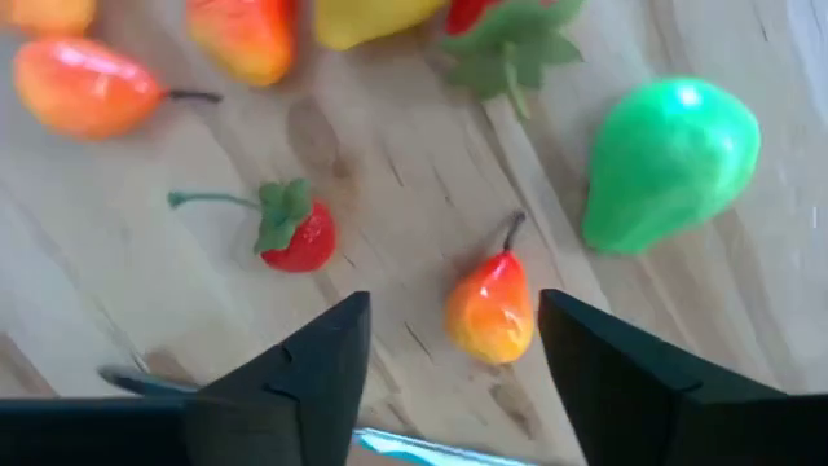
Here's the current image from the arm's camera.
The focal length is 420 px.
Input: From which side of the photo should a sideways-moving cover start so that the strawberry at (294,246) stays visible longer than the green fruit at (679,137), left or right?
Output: right
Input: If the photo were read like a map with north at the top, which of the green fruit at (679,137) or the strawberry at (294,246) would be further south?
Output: the strawberry
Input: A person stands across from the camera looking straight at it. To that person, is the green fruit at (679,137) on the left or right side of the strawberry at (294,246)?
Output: left
